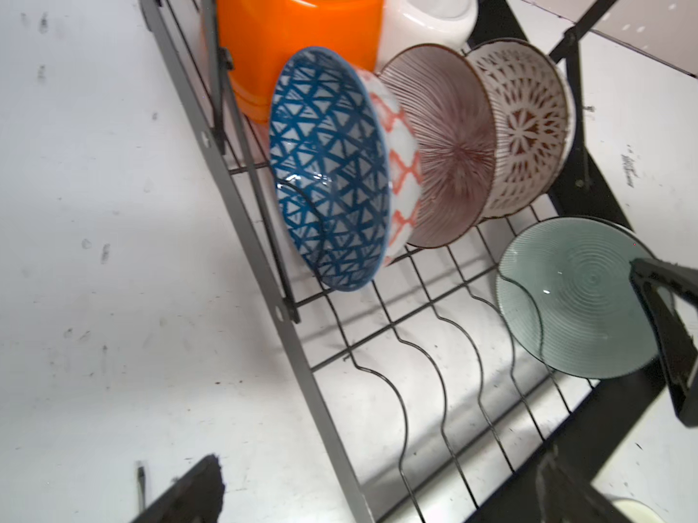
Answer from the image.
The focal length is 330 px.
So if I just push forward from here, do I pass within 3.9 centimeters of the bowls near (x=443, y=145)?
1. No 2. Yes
1
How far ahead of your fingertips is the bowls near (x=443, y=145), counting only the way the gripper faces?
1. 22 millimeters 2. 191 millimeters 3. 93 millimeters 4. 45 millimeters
2
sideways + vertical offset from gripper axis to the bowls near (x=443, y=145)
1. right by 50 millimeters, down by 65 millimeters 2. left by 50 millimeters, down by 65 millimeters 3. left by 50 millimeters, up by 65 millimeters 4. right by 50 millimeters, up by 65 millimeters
4
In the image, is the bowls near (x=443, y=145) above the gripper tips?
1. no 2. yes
2
